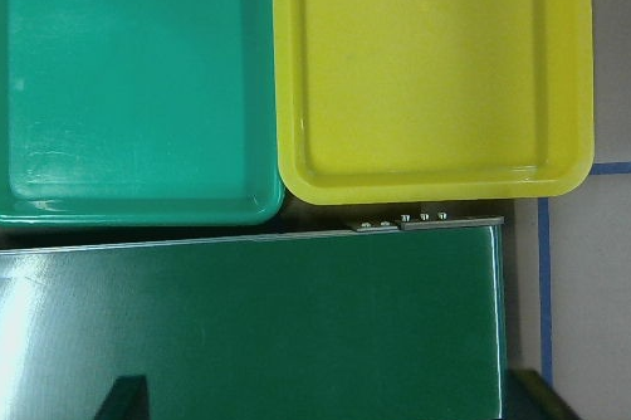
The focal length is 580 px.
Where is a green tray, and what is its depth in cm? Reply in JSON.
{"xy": [121, 74], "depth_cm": 49.5}
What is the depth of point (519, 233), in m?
0.518
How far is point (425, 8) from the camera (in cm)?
50.7
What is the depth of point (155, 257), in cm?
43.2
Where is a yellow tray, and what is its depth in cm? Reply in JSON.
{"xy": [434, 1], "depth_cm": 50.8}
